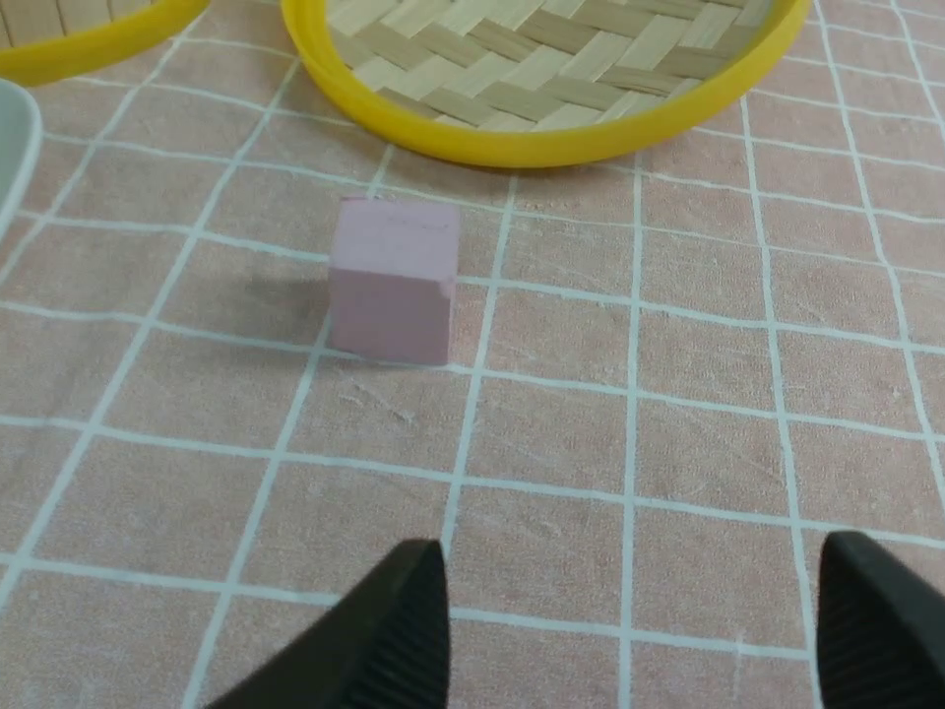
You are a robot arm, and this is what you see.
[request] Let me know whether the small pink cube at 394,249 exceeds 8 centimetres in width. True or false?
[reply] false
